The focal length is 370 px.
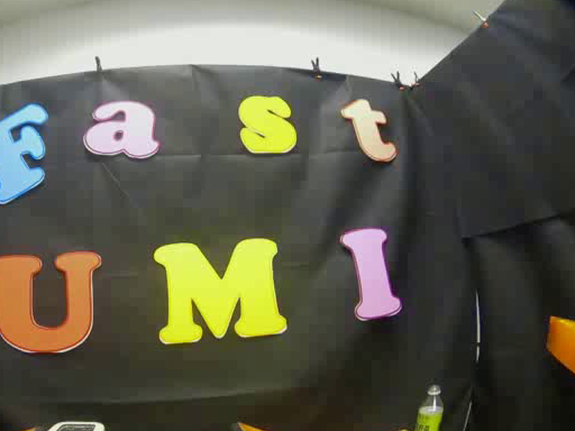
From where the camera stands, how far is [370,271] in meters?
1.182

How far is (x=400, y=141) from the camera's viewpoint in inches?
58.33

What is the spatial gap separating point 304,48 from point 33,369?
7.106 ft

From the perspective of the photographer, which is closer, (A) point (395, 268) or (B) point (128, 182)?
(B) point (128, 182)

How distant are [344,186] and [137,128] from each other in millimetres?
759

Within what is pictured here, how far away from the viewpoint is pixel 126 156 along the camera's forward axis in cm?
109.2

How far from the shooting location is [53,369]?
72.9 cm

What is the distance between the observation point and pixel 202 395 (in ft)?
2.850

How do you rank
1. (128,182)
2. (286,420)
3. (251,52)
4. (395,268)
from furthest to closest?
(251,52)
(395,268)
(128,182)
(286,420)

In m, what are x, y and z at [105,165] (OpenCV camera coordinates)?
(-0.575, -0.203, 1.053)

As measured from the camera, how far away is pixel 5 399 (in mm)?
624

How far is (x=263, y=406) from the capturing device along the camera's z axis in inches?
36.07

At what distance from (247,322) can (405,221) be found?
28.27 inches

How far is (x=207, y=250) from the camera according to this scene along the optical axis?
1.067 metres

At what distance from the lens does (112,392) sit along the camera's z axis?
77.6 cm

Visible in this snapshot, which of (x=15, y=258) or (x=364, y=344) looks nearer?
(x=15, y=258)

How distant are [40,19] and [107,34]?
68.4 cm

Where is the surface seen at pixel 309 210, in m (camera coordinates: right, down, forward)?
(0.076, -0.021, 1.234)

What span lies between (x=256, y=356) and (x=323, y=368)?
0.224 meters

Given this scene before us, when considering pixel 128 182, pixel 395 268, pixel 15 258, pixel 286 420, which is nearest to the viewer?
pixel 15 258

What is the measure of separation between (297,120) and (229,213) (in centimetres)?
54.5

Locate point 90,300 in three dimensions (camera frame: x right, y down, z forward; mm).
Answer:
(-543, 266, 862)

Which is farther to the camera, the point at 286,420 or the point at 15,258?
the point at 286,420
